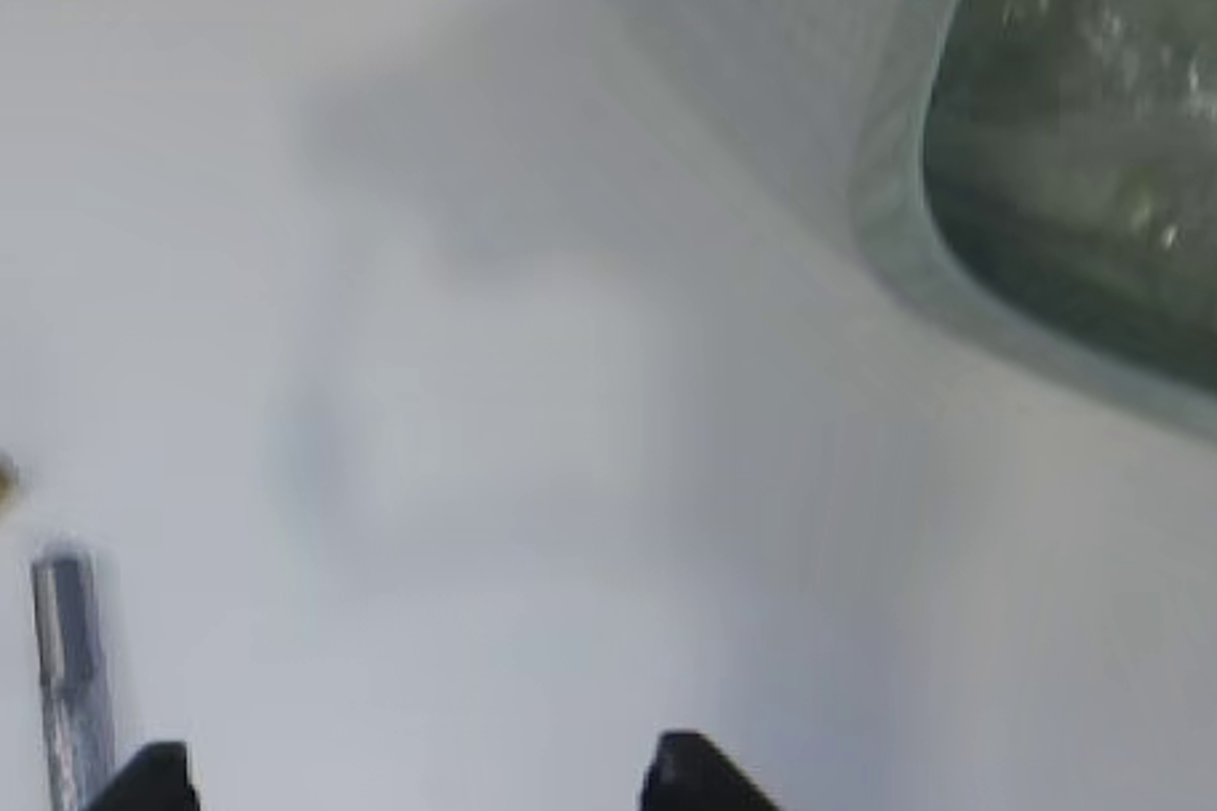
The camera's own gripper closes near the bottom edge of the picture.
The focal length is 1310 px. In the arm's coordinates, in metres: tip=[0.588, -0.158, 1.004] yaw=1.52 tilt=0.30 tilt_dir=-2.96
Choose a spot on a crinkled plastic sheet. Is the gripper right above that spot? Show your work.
Crinkled plastic sheet: at (1140, 97)
Where the gripper would land: (454, 485)
Offset right in the picture ≈ 0.162 m
Offset up in the picture ≈ 0.093 m
Picture right, in the arm's axes = (cos(yaw), sin(yaw)) = (cos(1.52), sin(1.52)) = (0.051, 0.999)
Picture up, in the arm's axes = (-sin(yaw), cos(yaw)) = (-0.999, 0.051)
Move = offset right * picture right + offset up * picture up = 0.162 * (0.051, 0.999) + 0.093 * (-0.999, 0.051) = (-0.085, 0.167) m
New position = tip + move = (0.588, -0.158) + (-0.085, 0.167) = (0.503, 0.009) m
Length of the move = sqrt((-0.085)^2 + 0.167^2) = 0.187 m
Lined up (within 0.02 m)? 0.187 >= 0.02, so no
